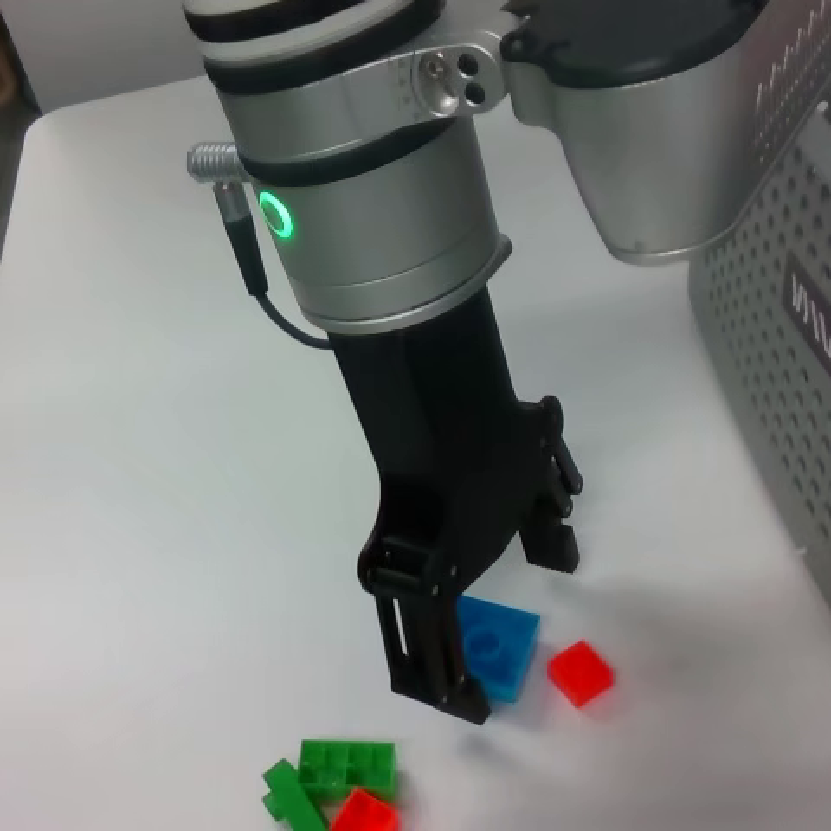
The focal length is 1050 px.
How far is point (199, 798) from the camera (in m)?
0.35
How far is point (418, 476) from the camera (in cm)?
29.2
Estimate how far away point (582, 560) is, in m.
0.39
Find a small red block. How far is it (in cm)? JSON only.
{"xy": [579, 674], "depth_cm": 35.3}
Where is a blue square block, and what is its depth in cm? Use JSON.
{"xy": [499, 632], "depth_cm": 36.8}
